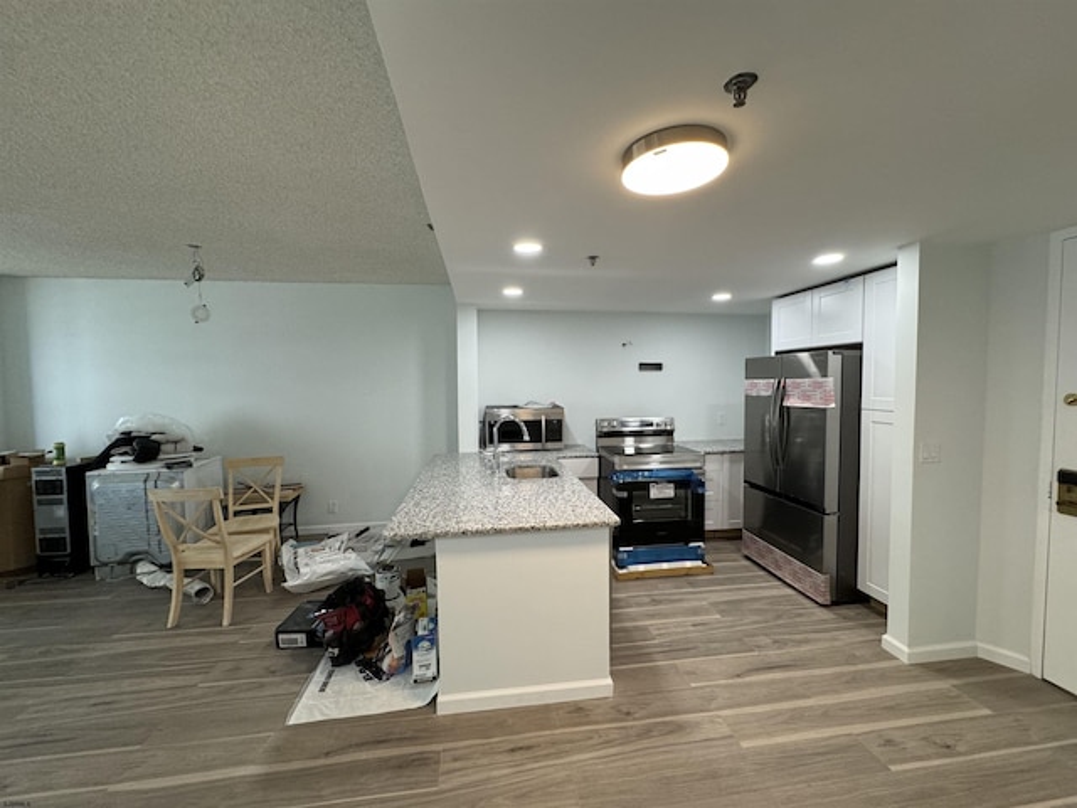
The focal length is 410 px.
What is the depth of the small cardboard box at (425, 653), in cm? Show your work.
Edges: (424, 617), (424, 682)
Physical span ≈ 31.6 cm
Span in the image = 682 - 617 = 65 px
Depth = focal length × physical span / span in the image = 410 × 31.6 / 65 = 199.3 cm
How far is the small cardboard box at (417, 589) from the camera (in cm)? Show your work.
Edges: (414, 567), (418, 617)
Physical span ≈ 30.9 cm
Span in the image = √((418 - 414)² + (617 - 567)²) = 50 px
Depth = focal length × physical span / span in the image = 410 × 30.9 / 50 = 253.4 cm
